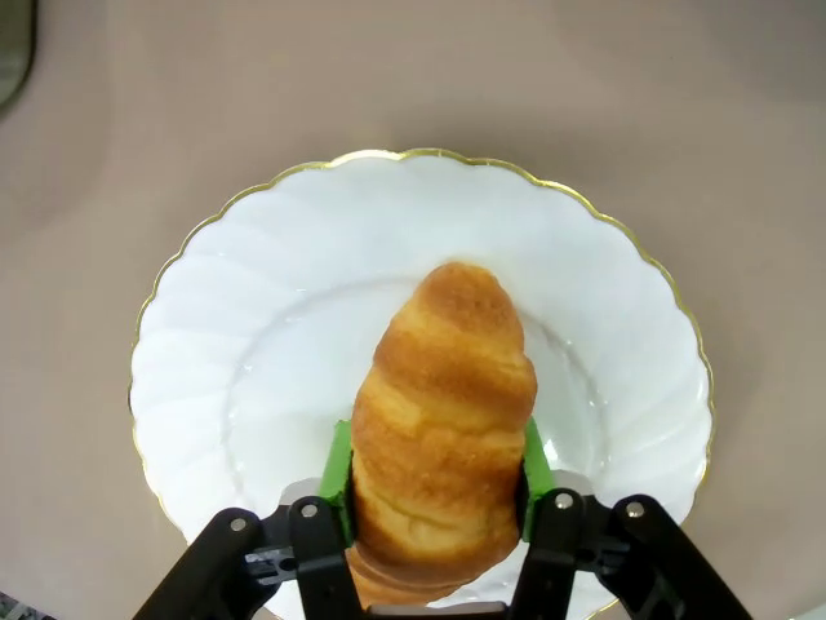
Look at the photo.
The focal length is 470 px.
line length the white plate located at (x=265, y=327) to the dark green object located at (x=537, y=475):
4 in
